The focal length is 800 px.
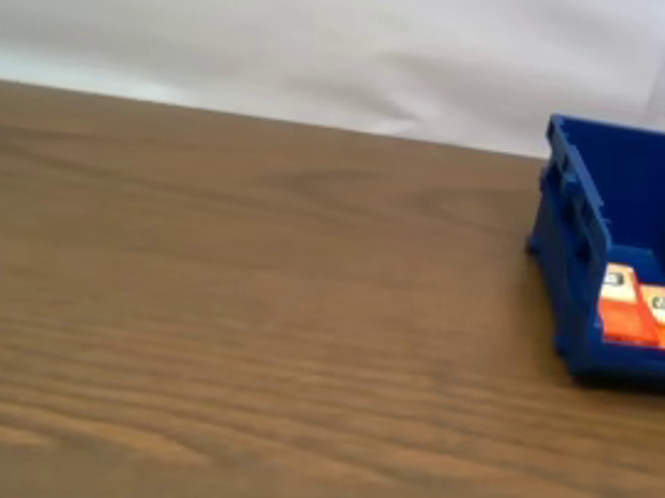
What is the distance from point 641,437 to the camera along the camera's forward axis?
358 millimetres

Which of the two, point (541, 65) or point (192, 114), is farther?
point (192, 114)

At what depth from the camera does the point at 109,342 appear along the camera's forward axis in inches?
14.83

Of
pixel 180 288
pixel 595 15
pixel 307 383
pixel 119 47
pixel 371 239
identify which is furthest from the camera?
pixel 119 47

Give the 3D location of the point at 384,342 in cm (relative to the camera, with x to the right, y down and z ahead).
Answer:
(2.7, 4.7, 39.9)

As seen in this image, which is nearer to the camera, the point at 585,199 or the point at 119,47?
the point at 585,199

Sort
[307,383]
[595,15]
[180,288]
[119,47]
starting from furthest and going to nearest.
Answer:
[119,47], [595,15], [180,288], [307,383]

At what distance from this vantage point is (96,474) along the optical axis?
0.310 metres

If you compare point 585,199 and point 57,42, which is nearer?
point 585,199

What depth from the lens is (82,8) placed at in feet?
1.919

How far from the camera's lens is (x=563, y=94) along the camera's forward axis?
1.892 feet

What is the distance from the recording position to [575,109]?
1.908 feet

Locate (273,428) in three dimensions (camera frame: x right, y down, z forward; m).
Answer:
(-0.024, 0.077, 0.341)

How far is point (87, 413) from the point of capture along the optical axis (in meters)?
0.338

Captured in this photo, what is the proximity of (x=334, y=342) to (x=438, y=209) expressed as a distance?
0.546ft

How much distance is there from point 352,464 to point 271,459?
0.033 m

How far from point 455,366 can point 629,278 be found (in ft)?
0.339

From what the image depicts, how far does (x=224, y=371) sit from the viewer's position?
1.208 feet

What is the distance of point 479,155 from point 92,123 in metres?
0.285

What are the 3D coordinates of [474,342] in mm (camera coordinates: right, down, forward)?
(74, 48, 407)

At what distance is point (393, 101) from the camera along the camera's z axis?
593 millimetres

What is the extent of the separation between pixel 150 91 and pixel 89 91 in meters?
0.047

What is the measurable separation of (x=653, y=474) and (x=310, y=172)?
0.305 meters
